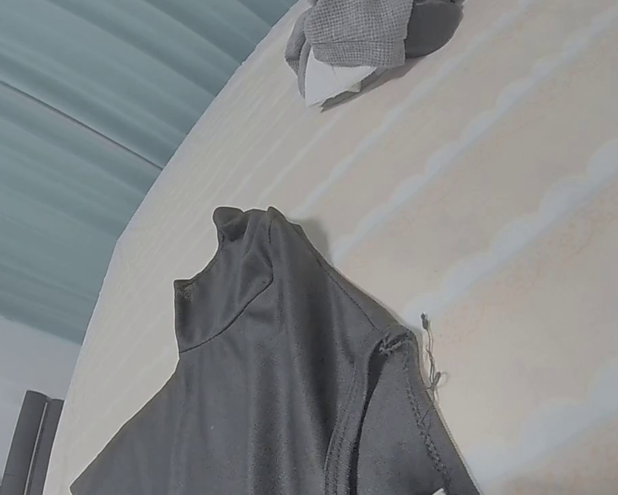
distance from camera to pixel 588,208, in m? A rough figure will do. 0.13m
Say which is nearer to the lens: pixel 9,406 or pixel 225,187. pixel 225,187
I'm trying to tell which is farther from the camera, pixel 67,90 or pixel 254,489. pixel 67,90
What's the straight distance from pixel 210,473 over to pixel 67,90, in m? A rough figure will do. 1.64m
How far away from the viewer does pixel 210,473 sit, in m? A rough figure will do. 0.21m
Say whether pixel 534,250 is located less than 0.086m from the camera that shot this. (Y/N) N
